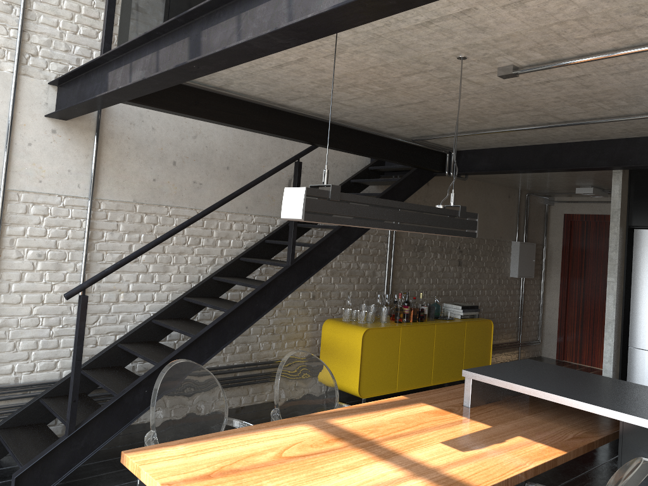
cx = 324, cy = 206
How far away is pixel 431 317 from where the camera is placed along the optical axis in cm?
599

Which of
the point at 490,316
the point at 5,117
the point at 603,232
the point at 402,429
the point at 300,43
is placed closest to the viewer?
the point at 300,43

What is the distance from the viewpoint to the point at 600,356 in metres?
8.06

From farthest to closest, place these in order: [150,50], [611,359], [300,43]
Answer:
[611,359] → [150,50] → [300,43]

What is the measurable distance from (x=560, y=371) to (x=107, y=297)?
124 inches

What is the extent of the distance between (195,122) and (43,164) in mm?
1248

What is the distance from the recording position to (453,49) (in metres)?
2.57

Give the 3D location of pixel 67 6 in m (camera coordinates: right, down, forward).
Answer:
(-1.83, -1.43, 3.99)

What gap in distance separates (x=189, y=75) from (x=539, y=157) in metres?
3.18

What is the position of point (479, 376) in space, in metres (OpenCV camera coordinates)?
(0.81, 0.88, 2.91)

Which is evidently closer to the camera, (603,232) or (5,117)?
(5,117)

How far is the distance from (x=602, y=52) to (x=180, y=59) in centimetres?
187

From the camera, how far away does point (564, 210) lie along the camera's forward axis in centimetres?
862

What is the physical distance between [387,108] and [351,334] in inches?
91.2

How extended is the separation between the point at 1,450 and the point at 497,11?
3.82 metres

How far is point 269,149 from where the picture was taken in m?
5.18

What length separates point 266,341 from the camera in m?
5.19

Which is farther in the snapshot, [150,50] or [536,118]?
[536,118]

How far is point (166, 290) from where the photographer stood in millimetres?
4525

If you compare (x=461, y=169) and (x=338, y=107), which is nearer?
(x=338, y=107)

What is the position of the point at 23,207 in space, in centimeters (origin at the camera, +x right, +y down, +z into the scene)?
(-205, 1, 382)

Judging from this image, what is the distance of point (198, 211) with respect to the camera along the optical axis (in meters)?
4.71

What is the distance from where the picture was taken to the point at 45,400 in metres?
3.66
